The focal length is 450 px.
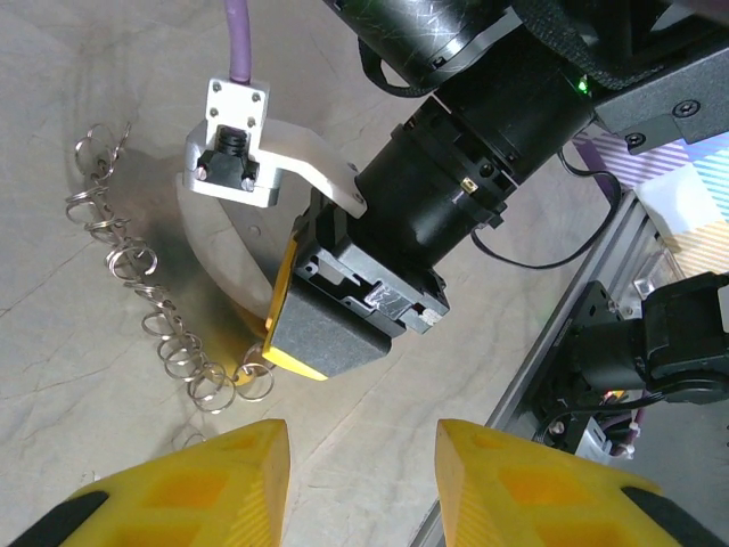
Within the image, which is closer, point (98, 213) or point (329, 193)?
point (329, 193)

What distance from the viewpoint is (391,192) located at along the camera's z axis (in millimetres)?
187

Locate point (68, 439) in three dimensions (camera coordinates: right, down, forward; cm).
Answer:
(-13.5, 7.6, 20.6)

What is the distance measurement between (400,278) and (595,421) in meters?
0.37

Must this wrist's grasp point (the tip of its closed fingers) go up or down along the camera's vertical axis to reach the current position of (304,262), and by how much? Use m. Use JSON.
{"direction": "up", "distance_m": 0.040}

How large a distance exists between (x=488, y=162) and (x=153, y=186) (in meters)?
0.19

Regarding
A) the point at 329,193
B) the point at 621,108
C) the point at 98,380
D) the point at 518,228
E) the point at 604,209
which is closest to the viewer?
the point at 621,108

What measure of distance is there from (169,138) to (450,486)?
262 mm

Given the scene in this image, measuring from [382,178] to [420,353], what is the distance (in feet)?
0.59

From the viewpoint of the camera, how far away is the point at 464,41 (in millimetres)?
149

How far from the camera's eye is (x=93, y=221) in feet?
0.78

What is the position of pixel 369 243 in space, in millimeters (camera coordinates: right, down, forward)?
(5, -13, 181)

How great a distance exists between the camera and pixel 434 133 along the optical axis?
0.17 m

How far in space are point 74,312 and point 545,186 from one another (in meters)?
0.46

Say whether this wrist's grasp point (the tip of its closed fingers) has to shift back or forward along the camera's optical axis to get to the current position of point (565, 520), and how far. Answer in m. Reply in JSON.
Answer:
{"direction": "back", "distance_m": 0.035}

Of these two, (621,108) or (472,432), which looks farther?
(621,108)

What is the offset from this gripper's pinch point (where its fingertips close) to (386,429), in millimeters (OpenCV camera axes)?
(19, 69, 209)

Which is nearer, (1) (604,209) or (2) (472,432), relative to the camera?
(2) (472,432)

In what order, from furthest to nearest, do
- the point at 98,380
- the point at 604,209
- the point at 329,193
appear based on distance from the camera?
the point at 604,209, the point at 98,380, the point at 329,193

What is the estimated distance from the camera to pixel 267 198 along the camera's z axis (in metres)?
0.19

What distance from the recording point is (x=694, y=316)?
333mm

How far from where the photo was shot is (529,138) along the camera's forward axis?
0.17 metres

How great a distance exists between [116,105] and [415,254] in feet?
0.65

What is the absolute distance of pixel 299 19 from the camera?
1.174 feet

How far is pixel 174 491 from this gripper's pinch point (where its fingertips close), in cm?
3.7

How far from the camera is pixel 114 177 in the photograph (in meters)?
0.25

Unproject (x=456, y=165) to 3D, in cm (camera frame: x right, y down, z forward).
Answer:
(3.8, -4.3, 17.5)
